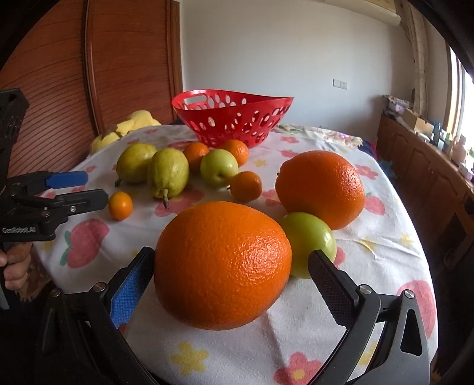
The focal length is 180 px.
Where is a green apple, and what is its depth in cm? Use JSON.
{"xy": [219, 166], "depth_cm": 20.9}
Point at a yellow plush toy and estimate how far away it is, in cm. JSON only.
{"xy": [139, 119], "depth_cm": 69.3}
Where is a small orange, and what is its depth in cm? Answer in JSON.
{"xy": [121, 205], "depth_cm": 17.7}
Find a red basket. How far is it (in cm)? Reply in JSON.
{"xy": [219, 115], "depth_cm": 24.2}
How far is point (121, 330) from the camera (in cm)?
9.1
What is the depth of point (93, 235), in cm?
16.7
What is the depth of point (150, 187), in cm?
20.2
